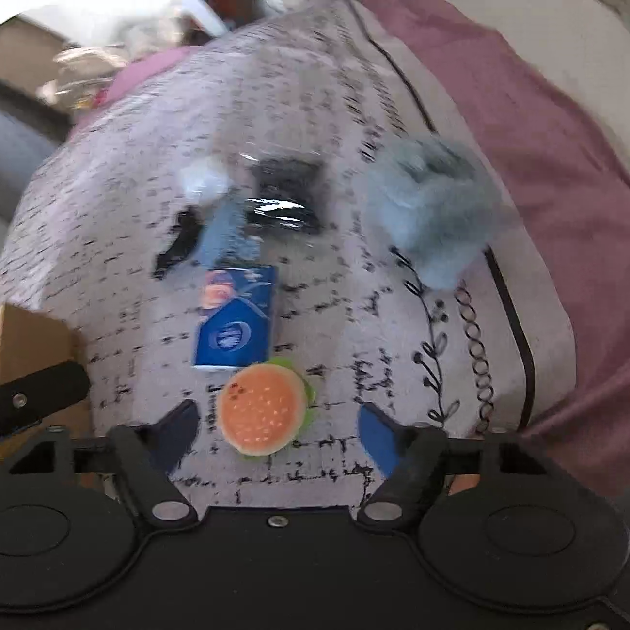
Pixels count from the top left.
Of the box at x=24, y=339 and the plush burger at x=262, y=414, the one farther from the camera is the box.
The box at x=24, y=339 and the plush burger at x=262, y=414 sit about 0.224 m from each other.
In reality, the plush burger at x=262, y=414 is 0.049 m wide.
